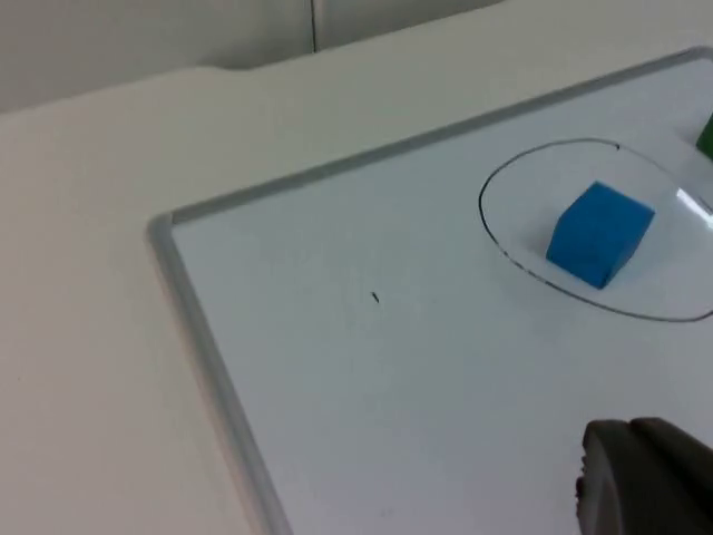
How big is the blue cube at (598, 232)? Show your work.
True size ≈ 6.9 cm
Edge pixels: (574, 276), (620, 193)
Size in pixels = √((620 − 574)² + (276 − 193)²) = 95 px
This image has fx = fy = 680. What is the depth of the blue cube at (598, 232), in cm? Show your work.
Distance = focal length × true size ÷ size in pixels = 680 × 6.9 ÷ 95 = 49.4 cm
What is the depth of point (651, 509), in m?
0.087
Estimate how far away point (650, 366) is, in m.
0.475
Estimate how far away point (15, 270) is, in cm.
52.2
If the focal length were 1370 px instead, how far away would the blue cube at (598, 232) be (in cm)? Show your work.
Distance = focal length × true size ÷ size in pixels = 1370 × 6.9 ÷ 95 = 99.5 cm
